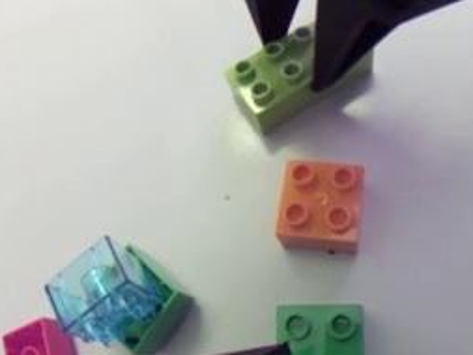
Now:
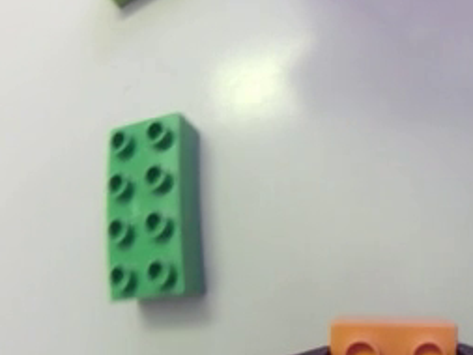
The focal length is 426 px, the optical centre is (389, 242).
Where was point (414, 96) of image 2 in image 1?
[431, 33]
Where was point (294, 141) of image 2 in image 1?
hidden
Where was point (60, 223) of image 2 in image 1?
[140, 82]
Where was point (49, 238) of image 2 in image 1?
[126, 92]
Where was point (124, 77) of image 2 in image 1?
out of view
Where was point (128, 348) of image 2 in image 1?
[174, 170]
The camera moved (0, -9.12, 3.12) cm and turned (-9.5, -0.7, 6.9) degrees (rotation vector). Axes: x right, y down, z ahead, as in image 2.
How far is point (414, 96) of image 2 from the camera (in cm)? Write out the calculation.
Match in image 1: (431, 33)
Lens distortion: too large to triangulate
Depth: about 15.5 cm
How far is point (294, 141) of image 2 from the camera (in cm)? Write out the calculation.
Match in image 1: hidden, so can't triangulate
Depth: about 15.1 cm
